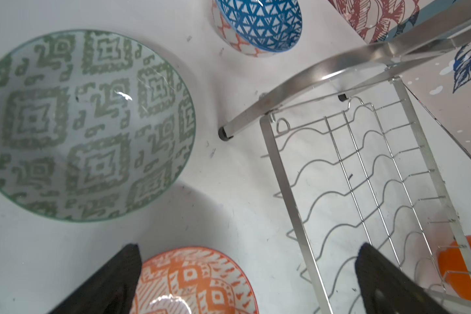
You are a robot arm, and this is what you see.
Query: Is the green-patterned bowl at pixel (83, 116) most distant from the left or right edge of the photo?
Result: Right.
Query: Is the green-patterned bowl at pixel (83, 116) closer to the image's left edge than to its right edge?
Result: Yes.
